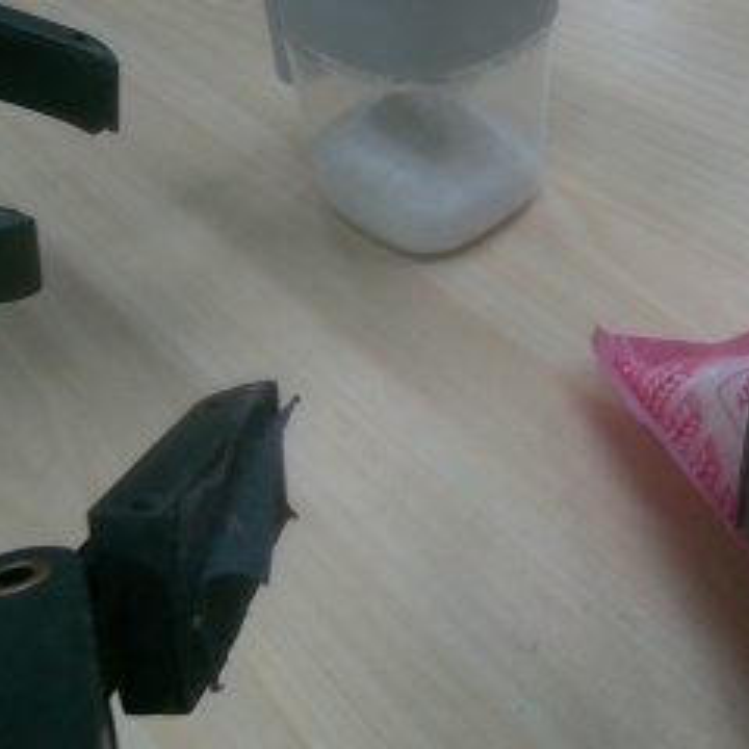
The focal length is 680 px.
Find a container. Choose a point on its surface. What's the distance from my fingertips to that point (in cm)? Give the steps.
Where the fingertips would meet: pixel (501, 427), depth ≈ 11.2 cm
Container: pixel (413, 73), depth ≈ 18.0 cm
Forward = object depth - fingertip depth = 18.0 - 11.2 = 6.8 cm
Right of the fingertips ≈ -1.8 cm
Down from the fingertips ≈ -8.9 cm
Straight-line distance = √(forward² + right² + down²) = √(6.8² + (-1.8)² + (-8.9)²) = 11.3 cm
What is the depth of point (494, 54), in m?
0.188
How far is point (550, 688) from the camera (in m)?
0.151
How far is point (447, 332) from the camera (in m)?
0.216
